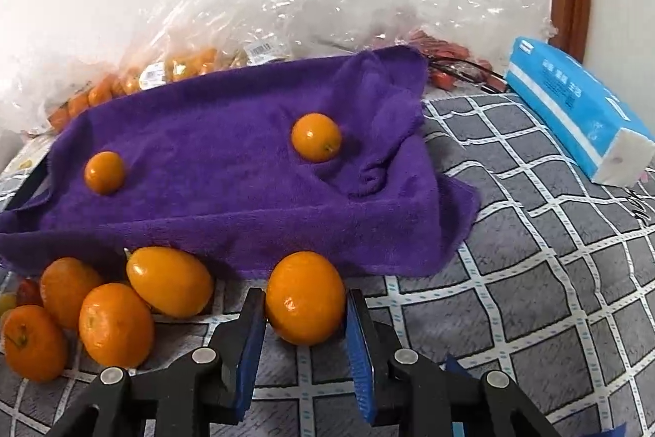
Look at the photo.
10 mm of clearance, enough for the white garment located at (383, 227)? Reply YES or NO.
No white garment in view

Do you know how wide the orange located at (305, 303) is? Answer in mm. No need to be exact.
29

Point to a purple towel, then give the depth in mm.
(219, 189), 193 mm

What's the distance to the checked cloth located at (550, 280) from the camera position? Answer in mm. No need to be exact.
110

